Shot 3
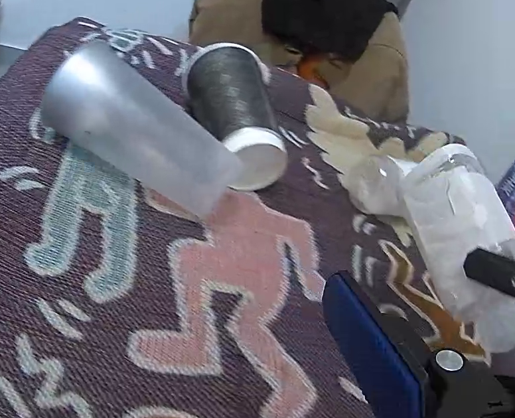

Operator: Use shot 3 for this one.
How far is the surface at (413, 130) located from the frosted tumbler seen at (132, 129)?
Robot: 46.1 cm
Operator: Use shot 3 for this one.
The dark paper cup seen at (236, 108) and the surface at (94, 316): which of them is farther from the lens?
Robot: The dark paper cup seen at (236, 108)
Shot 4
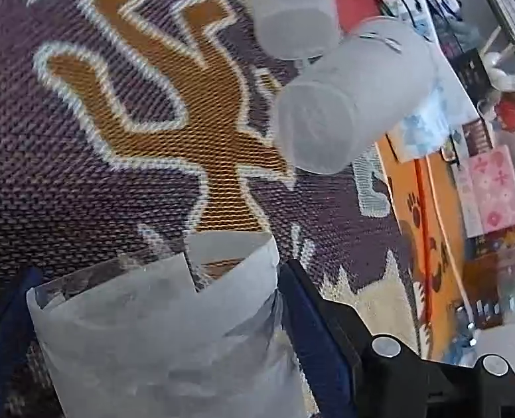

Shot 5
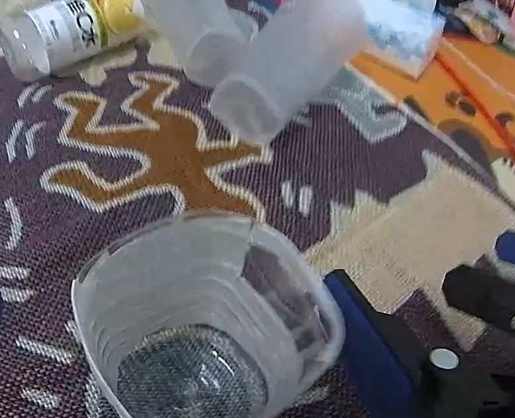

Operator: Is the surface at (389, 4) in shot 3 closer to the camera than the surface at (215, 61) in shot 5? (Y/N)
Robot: N
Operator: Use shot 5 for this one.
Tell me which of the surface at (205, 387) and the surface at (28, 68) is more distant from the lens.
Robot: The surface at (28, 68)
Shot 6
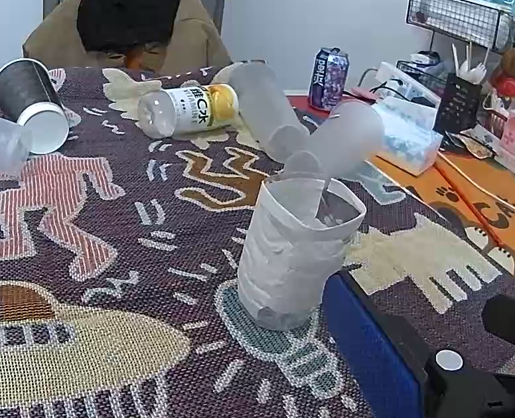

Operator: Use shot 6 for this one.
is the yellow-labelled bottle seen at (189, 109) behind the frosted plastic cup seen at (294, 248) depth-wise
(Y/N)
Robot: Y
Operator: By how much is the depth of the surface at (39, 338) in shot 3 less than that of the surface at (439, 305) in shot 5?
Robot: 3.6 cm
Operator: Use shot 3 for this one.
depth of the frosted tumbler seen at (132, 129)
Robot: 28.4 cm
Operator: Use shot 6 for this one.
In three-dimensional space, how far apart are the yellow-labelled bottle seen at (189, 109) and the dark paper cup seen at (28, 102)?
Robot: 20.2 cm
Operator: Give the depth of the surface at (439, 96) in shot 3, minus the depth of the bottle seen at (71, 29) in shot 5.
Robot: 117.6 cm
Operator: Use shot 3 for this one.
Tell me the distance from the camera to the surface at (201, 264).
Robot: 29.1 cm
